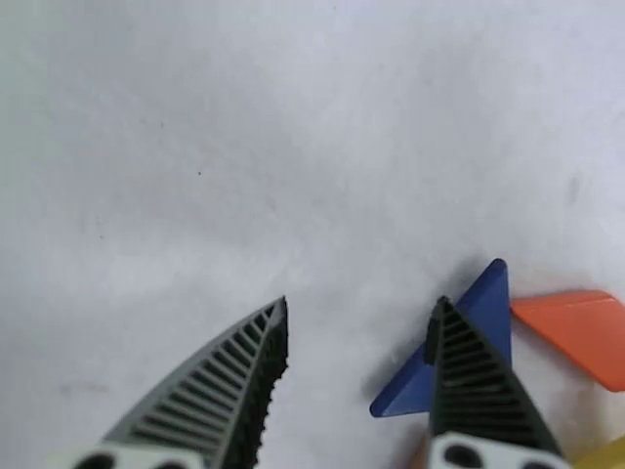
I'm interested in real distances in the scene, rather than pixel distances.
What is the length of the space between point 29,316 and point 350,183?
4.19 inches

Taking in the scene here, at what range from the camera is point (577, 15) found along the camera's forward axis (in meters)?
0.134

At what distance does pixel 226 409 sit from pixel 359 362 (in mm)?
66

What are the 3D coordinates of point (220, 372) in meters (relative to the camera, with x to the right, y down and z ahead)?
(-0.020, 0.030, 0.094)

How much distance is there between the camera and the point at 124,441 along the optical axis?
79mm

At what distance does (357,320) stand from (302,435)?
42mm

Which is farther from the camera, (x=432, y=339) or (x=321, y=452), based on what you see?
(x=321, y=452)

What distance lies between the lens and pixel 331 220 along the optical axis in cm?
13.7

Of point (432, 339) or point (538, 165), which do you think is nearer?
point (432, 339)

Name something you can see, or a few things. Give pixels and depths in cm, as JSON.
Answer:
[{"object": "orange parallelogram", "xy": [576, 327], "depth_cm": 14.1}, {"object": "dark blue triangle", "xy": [483, 302], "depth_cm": 13.5}]

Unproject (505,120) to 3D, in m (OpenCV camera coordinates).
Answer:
(0.059, -0.035, 0.137)

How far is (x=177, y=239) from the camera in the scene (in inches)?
5.32

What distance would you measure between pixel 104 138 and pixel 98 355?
0.067 m

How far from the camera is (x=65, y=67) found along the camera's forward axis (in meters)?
0.128

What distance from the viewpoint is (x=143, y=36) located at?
12.8 cm

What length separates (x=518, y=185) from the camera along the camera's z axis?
14.0 cm

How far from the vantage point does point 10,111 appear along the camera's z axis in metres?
0.128
